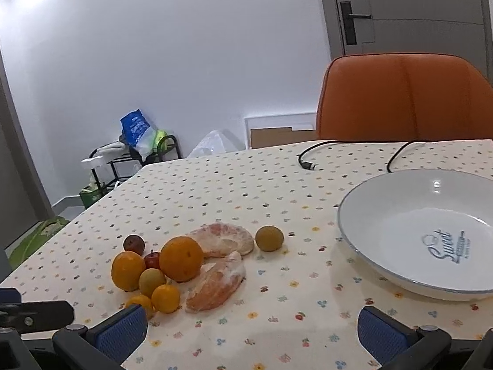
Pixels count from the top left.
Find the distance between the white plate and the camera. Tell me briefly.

Estimated at 279 millimeters.

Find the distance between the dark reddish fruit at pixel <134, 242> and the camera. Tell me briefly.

Estimated at 354 millimeters.

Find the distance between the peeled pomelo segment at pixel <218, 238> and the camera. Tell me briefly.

Estimated at 334 millimeters.

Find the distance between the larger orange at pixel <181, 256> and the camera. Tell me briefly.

Estimated at 296 millimeters.

